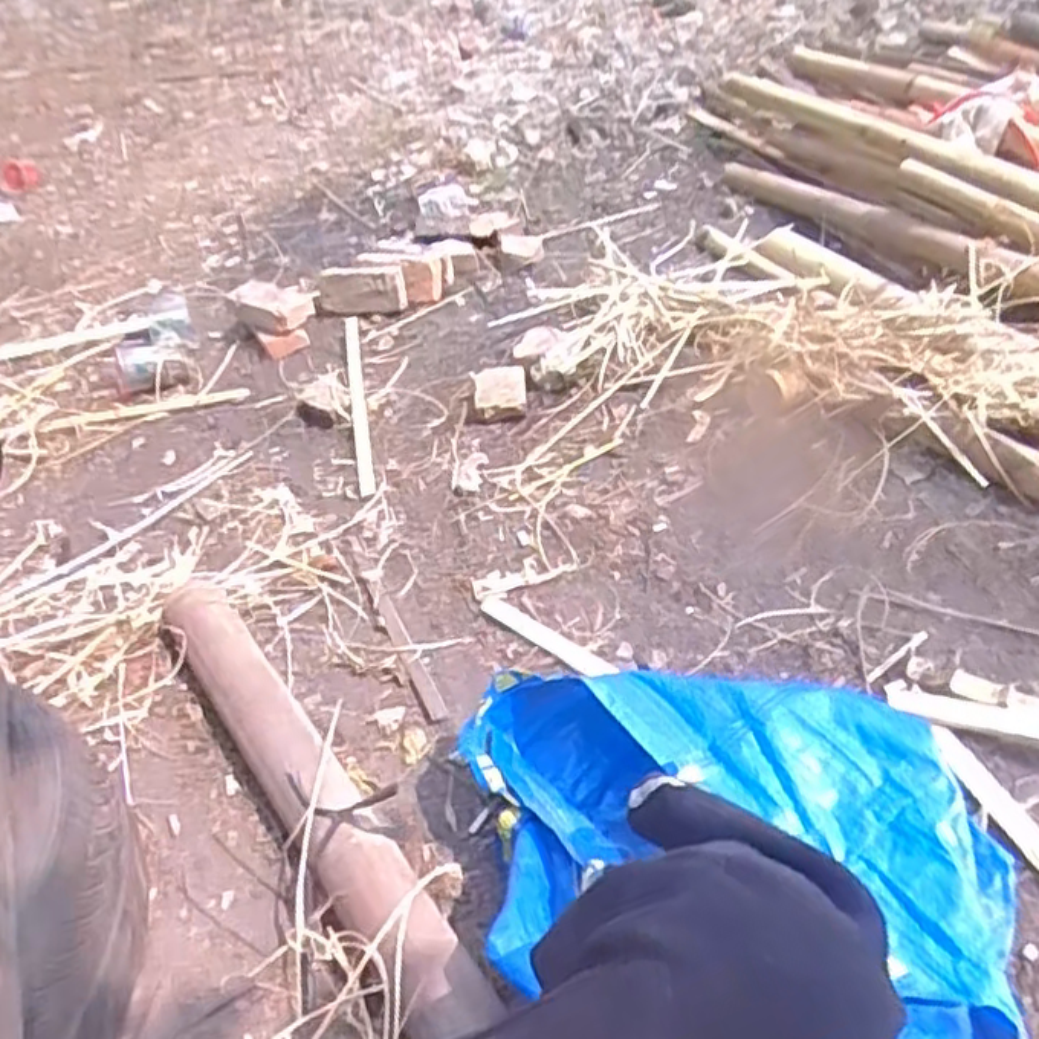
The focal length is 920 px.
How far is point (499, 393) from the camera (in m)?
1.423
